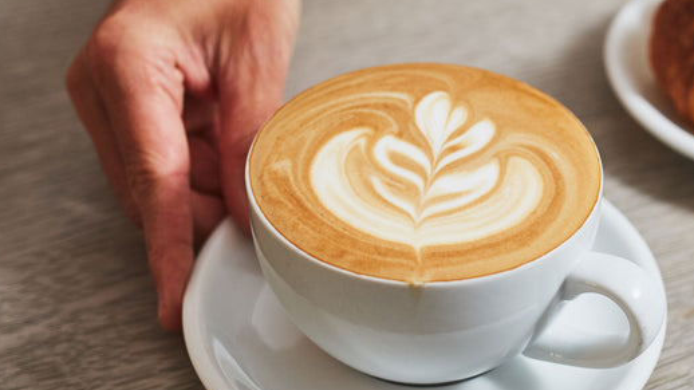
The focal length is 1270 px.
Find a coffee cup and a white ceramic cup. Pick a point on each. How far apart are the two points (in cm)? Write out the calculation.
Coffee cup: at (440, 224), depth ≈ 37.7 cm
White ceramic cup: at (458, 308), depth ≈ 36.1 cm
Gap in the image plane ≈ 2.4 cm
Depth gap = 37.7 − 36.1 = 1.6 cm
Straight-line distance = √(gap in the image plane² + depth gap²) = √(2.4² + 1.6²) = 2.9 cm
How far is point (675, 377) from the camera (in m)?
0.426
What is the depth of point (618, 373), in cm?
39.4
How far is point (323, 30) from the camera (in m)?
0.607
